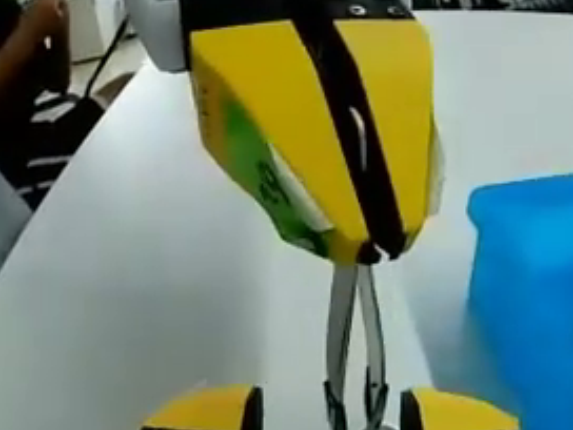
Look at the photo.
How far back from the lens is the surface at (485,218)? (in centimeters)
15.2
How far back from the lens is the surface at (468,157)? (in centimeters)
28.6
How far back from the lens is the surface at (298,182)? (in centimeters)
6.6
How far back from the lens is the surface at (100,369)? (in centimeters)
17.9
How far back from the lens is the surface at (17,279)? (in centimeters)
23.4
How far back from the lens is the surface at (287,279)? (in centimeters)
21.4
